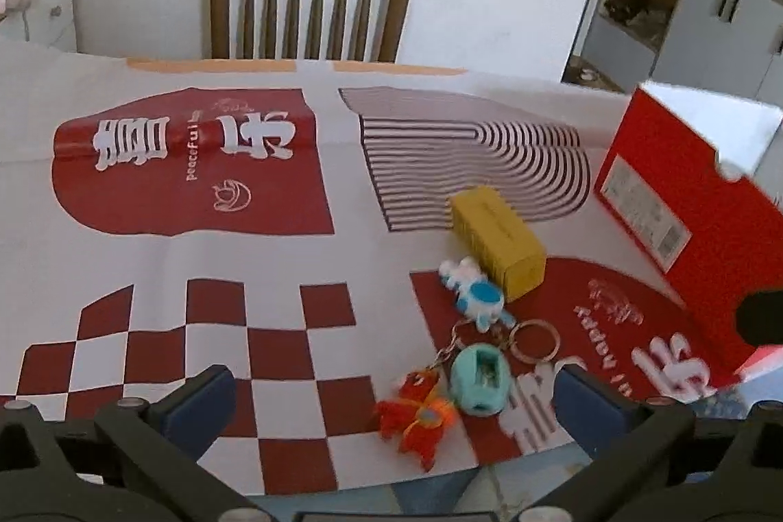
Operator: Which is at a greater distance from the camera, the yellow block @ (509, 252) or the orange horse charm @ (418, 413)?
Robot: yellow block
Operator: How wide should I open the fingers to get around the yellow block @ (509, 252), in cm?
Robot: 3.8
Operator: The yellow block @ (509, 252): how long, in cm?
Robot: 7.8
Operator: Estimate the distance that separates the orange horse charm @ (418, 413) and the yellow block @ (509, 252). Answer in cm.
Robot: 11.7
